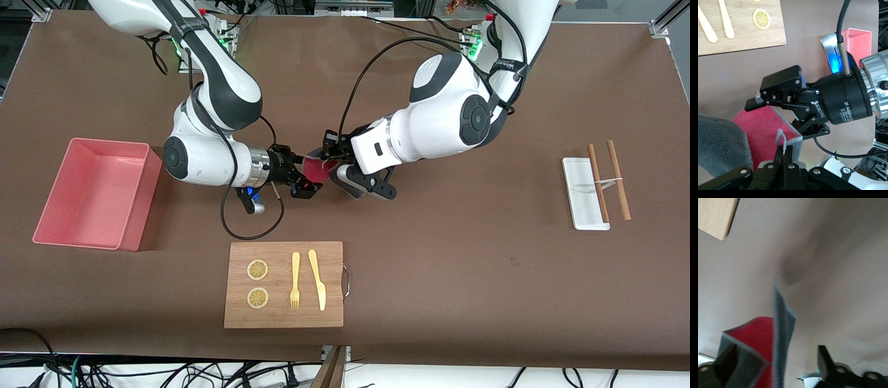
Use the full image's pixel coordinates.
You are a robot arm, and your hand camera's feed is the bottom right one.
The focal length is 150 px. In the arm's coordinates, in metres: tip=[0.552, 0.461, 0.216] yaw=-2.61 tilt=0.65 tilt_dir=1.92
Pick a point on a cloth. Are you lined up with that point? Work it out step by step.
Cloth: pixel (759, 336)
Spot straight below the gripper: (779, 343)
Offset right in the image ≈ -0.030 m
Offset up in the image ≈ -0.023 m (measured in the arm's xy plane; from this camera angle, the point appears above the landing spot)
Image right, in the arm's axes = (cos(yaw), sin(yaw)) = (cos(-2.61), sin(-2.61)) = (-0.862, -0.507)
Image up, in the arm's axes = (-sin(yaw), cos(yaw)) = (0.507, -0.862)
Move = offset right × image right + offset up × image up = -0.030 × (-0.862, -0.507) + (-0.023) × (0.507, -0.862) = (0.014, 0.035) m
New position = tip + move = (0.552, 0.461) + (0.014, 0.035) = (0.566, 0.496) m
Distance to move = √(0.014² + 0.035²) = 0.038 m
Lined up (within 0.02 m)? 0.038 ≥ 0.02, so no
